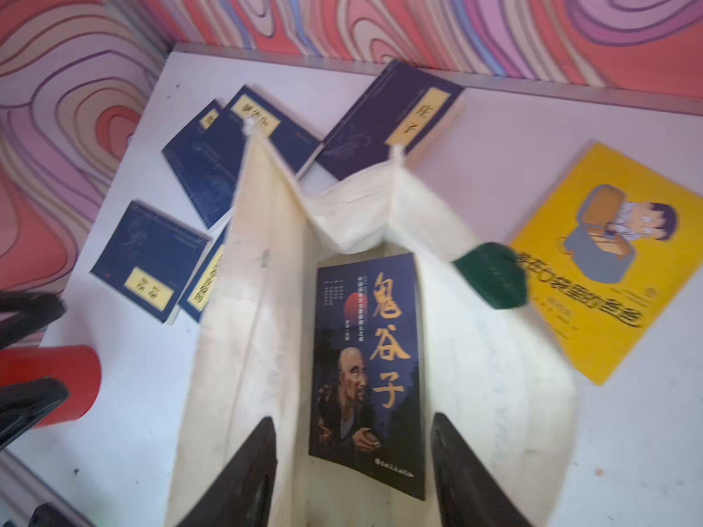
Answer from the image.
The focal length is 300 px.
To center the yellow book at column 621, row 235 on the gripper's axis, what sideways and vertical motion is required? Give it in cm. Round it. right 29 centimetres, down 3 centimetres
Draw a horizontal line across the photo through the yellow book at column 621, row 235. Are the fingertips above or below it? below
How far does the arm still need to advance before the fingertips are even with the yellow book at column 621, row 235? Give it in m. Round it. 0.24 metres
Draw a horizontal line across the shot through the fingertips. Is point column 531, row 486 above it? no
